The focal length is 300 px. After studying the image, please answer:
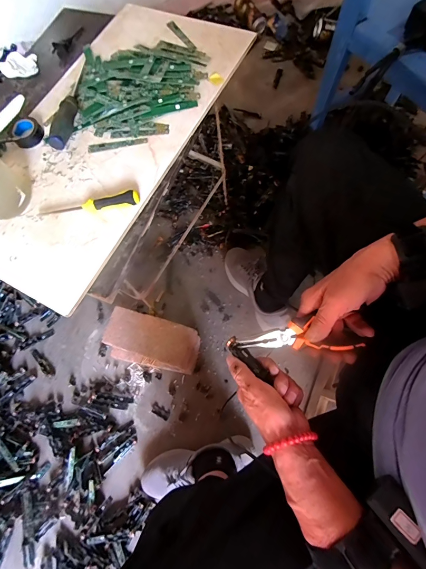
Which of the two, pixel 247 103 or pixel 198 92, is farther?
pixel 247 103

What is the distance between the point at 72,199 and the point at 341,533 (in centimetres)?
51.9

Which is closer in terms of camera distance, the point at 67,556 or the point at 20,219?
the point at 20,219

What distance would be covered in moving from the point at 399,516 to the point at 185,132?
54.5cm

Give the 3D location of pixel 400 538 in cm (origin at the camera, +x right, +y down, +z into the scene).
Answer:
(16.3, 22.1, 26.5)

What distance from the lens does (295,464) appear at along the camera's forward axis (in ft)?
0.988

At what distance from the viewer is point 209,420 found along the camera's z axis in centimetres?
73.7

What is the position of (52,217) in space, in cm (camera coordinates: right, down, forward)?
(-24.0, -10.0, 45.6)

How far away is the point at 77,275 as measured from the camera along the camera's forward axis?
0.423 meters

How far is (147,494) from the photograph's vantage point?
0.680 meters

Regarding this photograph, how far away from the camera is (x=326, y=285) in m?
0.354

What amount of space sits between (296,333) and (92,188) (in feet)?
1.205

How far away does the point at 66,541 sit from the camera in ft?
2.236

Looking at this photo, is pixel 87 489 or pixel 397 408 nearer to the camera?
pixel 397 408

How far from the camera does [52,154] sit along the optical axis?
1.634 ft

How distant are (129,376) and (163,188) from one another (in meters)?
0.526

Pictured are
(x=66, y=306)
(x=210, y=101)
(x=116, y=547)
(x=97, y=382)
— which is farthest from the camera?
(x=97, y=382)

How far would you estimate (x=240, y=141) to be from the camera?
0.952 meters

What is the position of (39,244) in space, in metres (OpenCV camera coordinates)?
(-0.252, -0.059, 0.443)

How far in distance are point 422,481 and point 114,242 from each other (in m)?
0.427

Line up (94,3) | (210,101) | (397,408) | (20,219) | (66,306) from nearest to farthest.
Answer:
(397,408) → (66,306) → (20,219) → (210,101) → (94,3)

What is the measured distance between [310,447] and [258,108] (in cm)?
108.1

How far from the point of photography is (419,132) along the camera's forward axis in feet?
2.862
